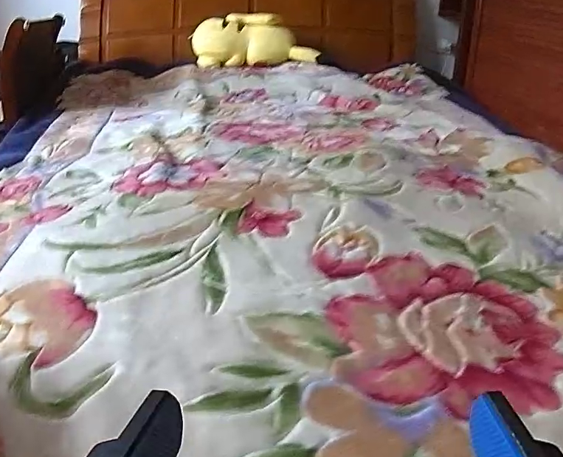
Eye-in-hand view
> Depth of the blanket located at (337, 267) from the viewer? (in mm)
554 mm.
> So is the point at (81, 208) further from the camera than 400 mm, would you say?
Yep.
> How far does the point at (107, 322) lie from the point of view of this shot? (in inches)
17.8 in.
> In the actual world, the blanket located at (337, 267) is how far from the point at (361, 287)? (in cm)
5.0 cm.
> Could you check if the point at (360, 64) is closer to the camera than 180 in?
Yep.
